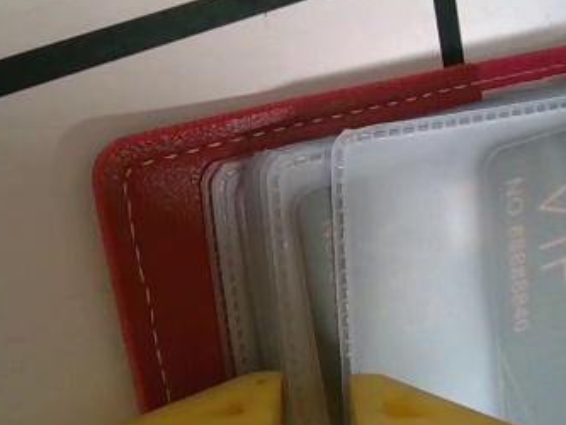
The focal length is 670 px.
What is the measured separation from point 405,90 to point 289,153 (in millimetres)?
21

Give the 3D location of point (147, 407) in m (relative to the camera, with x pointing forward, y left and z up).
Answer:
(0.092, 0.018, -0.026)

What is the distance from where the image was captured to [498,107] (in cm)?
9.6

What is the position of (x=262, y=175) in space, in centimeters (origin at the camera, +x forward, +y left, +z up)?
(8.6, 0.3, 0.5)

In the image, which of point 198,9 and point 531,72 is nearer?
point 198,9

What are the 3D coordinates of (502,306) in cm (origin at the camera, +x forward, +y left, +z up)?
(10.3, -3.4, -1.4)

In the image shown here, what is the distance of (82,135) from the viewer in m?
0.080

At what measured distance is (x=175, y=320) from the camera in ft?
0.297

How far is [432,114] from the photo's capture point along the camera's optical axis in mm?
96

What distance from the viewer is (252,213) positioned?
0.088 m

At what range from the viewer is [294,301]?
91 mm

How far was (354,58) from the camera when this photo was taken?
0.303ft

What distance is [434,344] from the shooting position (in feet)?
0.332

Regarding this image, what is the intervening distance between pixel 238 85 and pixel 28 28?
0.026 m

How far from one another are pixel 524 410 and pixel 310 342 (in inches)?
1.67

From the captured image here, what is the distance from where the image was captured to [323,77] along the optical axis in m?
0.091

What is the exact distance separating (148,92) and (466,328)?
5.8 centimetres
